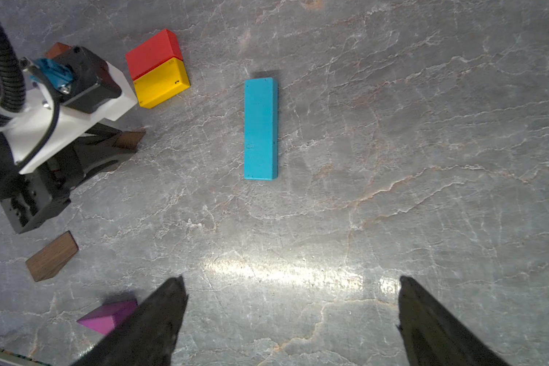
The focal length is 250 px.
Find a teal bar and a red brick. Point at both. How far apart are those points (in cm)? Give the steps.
Teal bar: at (261, 127), depth ≈ 23.1 cm
Red brick: at (152, 52), depth ≈ 25.9 cm
Gap across the image ≈ 14.1 cm
Depth gap = 25.9 - 23.1 = 2.8 cm
Distance = √(gap across the image² + depth gap²) = √(14.1² + 2.8²) = 14.4 cm
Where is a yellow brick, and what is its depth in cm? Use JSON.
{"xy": [162, 85], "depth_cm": 25.6}
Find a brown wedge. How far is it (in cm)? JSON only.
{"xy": [51, 257], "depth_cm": 30.7}
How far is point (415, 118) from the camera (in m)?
0.210
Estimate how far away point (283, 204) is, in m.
0.241
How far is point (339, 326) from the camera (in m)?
0.229
